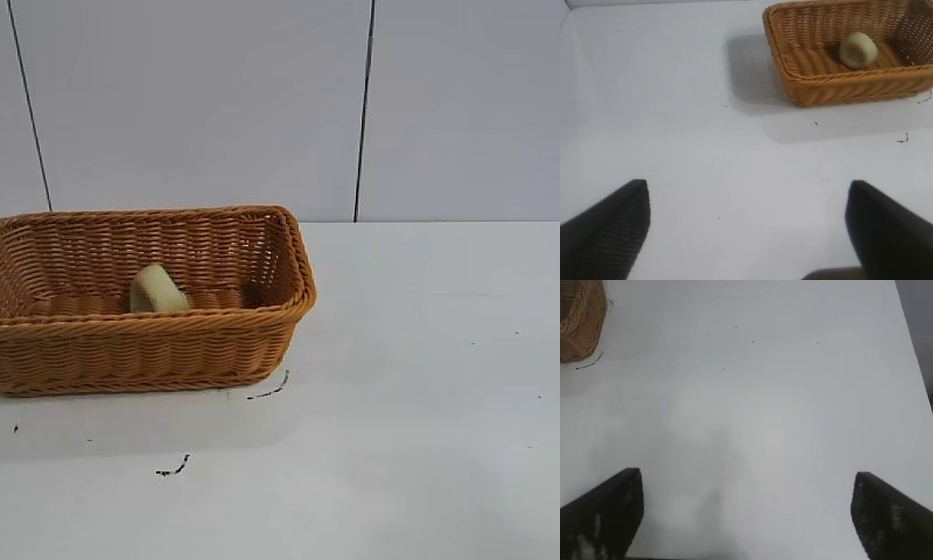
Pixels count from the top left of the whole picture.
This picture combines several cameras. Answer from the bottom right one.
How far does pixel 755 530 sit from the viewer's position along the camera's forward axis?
1.115 ft

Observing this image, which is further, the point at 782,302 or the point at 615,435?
the point at 782,302

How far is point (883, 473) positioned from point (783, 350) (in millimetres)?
222

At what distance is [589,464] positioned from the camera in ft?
1.250

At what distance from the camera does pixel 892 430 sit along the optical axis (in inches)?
15.53

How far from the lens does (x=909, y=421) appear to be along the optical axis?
1.310ft

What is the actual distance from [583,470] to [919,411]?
0.443 meters

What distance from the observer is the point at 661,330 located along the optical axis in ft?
1.588

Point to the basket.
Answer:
(580, 321)

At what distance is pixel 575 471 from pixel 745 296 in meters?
0.374

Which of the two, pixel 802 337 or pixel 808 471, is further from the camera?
pixel 802 337

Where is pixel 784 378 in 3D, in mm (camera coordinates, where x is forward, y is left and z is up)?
(436, -53, 51)

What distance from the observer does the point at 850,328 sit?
0.477 meters

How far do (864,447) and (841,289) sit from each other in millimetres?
287

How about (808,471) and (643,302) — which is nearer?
(808,471)

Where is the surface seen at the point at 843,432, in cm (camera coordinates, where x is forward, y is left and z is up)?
(39.4, -12.4, -2.5)

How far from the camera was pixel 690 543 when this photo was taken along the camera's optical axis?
1.102ft

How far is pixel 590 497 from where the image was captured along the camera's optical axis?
0.300 feet
